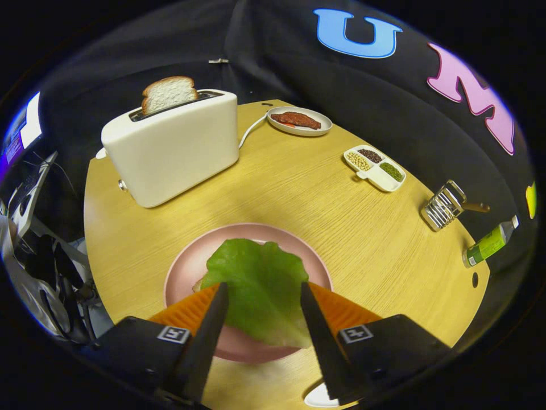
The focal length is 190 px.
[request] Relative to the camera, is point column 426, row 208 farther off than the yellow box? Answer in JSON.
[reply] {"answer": null}
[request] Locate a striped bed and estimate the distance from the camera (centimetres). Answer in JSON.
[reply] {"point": null, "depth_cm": null}
[request] depth of the reddish patty
[centimetres] Answer in JSON.
[reply] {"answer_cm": 50}
[request] Locate a green lettuce leaf with one point. Answer in JSON.
[reply] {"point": [257, 285]}
[request] how far away is the white toaster from the camera in this shot
[centimetres] Answer in JSON.
[reply] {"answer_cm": 23}
